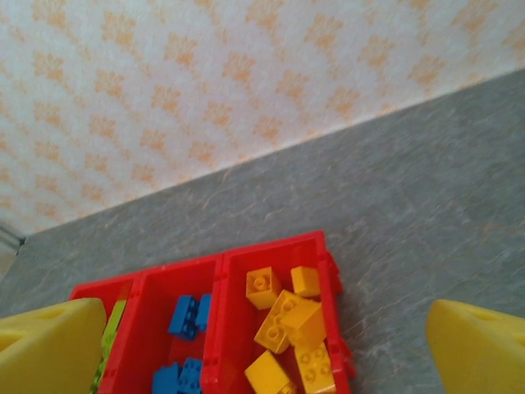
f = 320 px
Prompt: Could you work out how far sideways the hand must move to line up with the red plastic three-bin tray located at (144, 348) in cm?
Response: left: 13.8 cm

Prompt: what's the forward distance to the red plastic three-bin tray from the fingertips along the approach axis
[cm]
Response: 18.0 cm

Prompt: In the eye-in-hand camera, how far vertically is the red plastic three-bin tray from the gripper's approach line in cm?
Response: down: 24.3 cm

